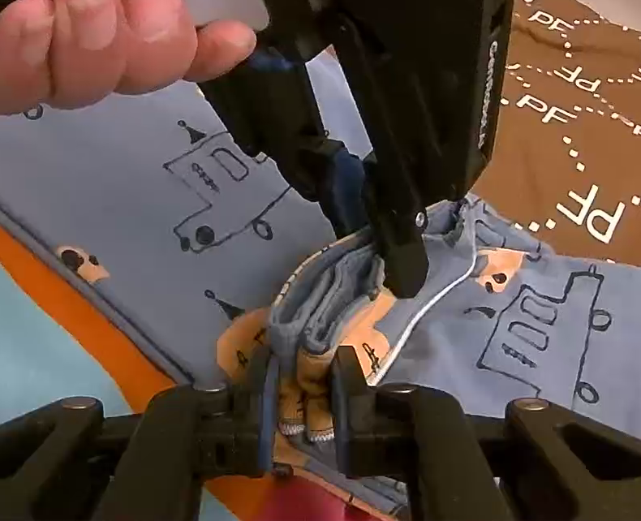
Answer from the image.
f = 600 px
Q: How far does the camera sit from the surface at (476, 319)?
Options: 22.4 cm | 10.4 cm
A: 22.4 cm
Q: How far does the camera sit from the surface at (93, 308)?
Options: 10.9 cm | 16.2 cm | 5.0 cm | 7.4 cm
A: 16.2 cm
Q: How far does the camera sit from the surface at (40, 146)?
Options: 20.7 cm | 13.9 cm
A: 20.7 cm
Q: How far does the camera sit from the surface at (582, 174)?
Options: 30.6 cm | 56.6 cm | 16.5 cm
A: 30.6 cm
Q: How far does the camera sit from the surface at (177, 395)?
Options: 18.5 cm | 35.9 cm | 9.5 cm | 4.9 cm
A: 9.5 cm
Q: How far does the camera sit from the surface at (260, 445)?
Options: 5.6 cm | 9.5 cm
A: 9.5 cm
